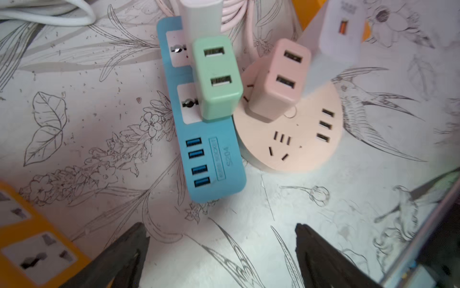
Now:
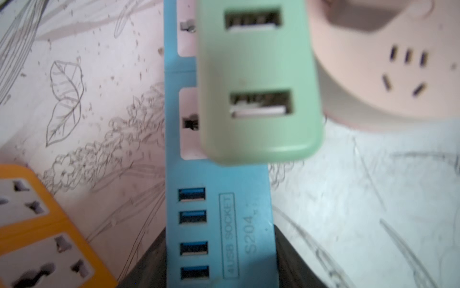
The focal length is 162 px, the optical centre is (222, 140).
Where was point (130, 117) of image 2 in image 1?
[109, 148]
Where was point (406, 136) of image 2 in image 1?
[288, 176]
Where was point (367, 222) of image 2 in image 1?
[264, 227]
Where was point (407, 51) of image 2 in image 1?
[281, 136]
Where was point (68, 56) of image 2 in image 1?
[53, 90]
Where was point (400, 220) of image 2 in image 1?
[281, 225]
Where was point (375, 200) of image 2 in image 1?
[269, 213]
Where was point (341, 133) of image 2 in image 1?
[255, 172]
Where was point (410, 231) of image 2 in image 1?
[285, 231]
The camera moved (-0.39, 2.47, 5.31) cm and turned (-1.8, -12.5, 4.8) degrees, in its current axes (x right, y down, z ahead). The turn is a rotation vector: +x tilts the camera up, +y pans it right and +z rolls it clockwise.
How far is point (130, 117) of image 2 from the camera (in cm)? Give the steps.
Same point in image 1: (109, 148)
Lens distortion: small
Corrected for the turn = (109, 148) rotated by (1.8, 12.5, -4.8) degrees = (156, 149)
Parallax in y = 149 − 117 = 32 px
Pixels from centre = 149 − 140 = 9 px
Depth = (focal length × move down − pixels from centre × move ahead) ÷ parallax = (162 × 2.47 − 9 × 5.31) ÷ 32 = (400.14 − 47.79) ÷ 32 = 352.35 ÷ 32 = 11.0 cm
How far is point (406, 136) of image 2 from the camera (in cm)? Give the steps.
Same point in image 1: (288, 176)
Lens distortion: small
Corrected for the turn = (288, 176) rotated by (1.8, 12.5, -4.8) degrees = (336, 167)
Parallax in x = 336 − 406 = -70 px
Pixels from centre = 336 − 222 = 114 px
Depth = (focal length × move right − pixels from centre × move ahead) ÷ parallax = (162 × (-0.39) − 114 × 5.31) ÷ (-70) = (-63.18 − 605.34) ÷ (-70) = -668.52 ÷ (-70) = 9.6 cm
